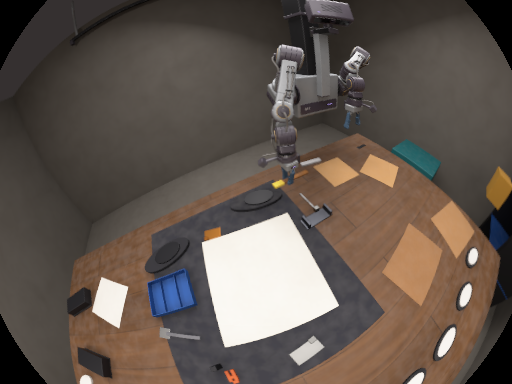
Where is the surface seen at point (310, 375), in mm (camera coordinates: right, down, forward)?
(149, 502, 253)

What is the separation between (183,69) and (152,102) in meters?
0.533

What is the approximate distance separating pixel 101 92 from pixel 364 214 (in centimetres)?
261.5

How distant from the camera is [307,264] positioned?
0.506 meters

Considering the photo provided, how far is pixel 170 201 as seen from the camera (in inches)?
78.39

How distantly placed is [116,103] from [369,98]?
10.584 ft

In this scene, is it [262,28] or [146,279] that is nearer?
[146,279]

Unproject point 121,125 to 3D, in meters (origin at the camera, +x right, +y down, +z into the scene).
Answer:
(-1.645, -0.813, 1.523)

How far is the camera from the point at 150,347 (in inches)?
13.09

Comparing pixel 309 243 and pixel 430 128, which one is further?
pixel 430 128

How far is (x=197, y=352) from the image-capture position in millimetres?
335

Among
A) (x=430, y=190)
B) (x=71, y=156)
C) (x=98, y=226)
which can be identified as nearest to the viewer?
(x=430, y=190)

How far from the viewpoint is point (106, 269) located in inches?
22.45

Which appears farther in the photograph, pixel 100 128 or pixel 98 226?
pixel 98 226

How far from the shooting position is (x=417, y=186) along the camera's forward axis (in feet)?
2.057

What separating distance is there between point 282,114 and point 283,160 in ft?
0.480

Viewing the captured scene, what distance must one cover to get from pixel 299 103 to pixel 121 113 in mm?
2021

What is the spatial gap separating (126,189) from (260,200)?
2328mm

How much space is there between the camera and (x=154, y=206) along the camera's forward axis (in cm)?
197.7

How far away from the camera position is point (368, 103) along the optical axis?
1.792 m

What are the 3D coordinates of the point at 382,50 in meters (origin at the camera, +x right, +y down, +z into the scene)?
(1.511, -1.690, 1.122)

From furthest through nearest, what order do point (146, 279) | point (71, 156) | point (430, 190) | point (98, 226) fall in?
1. point (98, 226)
2. point (71, 156)
3. point (430, 190)
4. point (146, 279)

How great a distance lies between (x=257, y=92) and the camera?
6.821 ft
